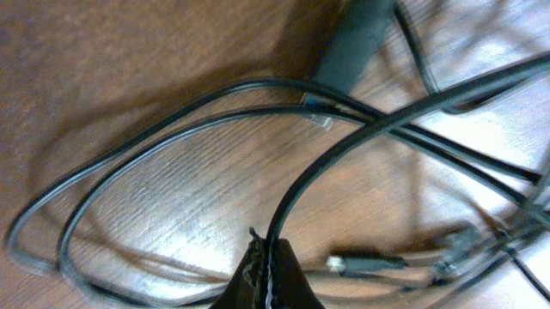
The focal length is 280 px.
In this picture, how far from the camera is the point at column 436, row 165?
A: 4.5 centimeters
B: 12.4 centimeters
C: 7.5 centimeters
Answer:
B: 12.4 centimeters
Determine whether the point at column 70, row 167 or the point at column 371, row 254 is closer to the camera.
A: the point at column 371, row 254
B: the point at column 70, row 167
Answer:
B: the point at column 70, row 167
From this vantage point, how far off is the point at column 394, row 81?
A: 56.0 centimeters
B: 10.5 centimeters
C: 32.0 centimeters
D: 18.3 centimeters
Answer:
B: 10.5 centimeters
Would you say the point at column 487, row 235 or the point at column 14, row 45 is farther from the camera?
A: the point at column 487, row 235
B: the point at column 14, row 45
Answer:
A: the point at column 487, row 235
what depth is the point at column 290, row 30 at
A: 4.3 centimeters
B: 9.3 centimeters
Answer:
B: 9.3 centimeters
